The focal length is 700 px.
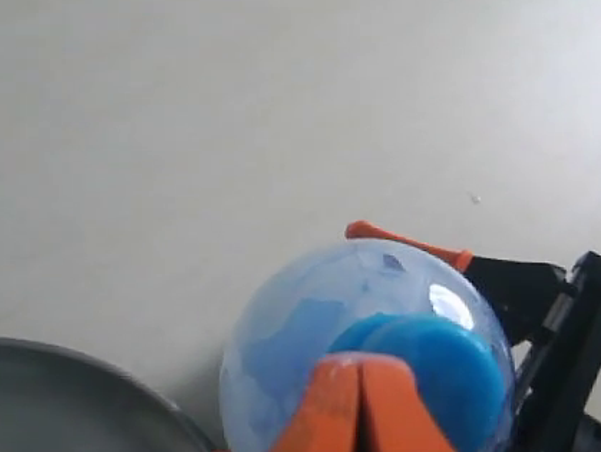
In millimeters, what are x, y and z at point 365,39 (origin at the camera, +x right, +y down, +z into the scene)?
(37, -107, 407)

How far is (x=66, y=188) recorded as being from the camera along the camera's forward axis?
34.1 centimetres

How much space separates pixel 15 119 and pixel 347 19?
185 millimetres

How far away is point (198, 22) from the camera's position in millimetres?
383

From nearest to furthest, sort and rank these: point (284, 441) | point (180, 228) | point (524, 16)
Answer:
point (284, 441) → point (180, 228) → point (524, 16)

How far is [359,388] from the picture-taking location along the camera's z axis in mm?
106

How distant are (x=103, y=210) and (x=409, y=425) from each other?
0.892ft

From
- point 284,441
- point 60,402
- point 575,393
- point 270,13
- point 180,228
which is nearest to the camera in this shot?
point 284,441

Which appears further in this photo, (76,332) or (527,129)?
(527,129)

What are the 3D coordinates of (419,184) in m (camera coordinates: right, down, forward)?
(0.066, -0.023, 0.388)

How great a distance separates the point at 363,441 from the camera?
10.1 cm

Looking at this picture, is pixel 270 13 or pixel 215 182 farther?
pixel 270 13

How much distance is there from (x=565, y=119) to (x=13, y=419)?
0.34 metres

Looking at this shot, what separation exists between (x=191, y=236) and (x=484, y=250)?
160 mm

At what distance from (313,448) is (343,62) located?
33.4cm

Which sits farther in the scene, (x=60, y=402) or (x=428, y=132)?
(x=428, y=132)

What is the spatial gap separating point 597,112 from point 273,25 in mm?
210

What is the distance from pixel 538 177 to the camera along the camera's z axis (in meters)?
0.41

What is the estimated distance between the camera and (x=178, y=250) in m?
0.34

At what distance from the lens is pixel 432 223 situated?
38.3 cm

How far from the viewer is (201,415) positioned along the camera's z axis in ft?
1.06

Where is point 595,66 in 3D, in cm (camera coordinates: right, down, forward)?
(19.0, -10.3, 44.5)

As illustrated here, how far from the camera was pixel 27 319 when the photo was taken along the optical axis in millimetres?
320
